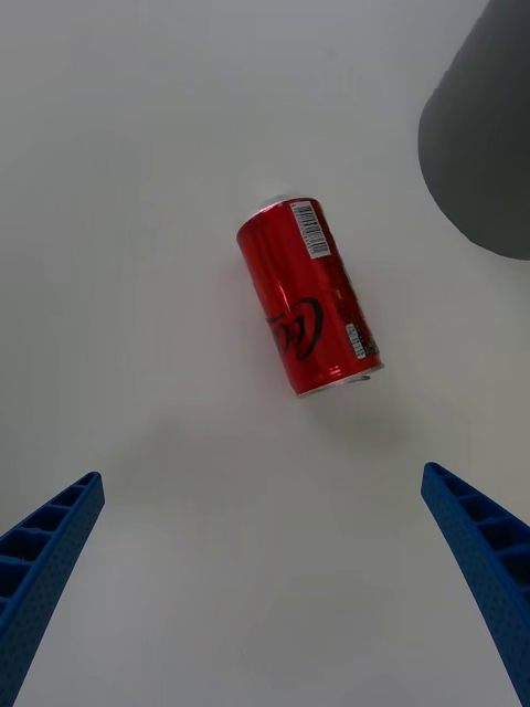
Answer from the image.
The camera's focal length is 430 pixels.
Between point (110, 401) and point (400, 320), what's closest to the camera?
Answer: point (110, 401)
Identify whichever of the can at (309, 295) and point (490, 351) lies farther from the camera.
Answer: point (490, 351)
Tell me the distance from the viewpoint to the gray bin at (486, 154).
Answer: around 251 mm
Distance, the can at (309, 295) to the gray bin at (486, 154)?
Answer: around 141 mm
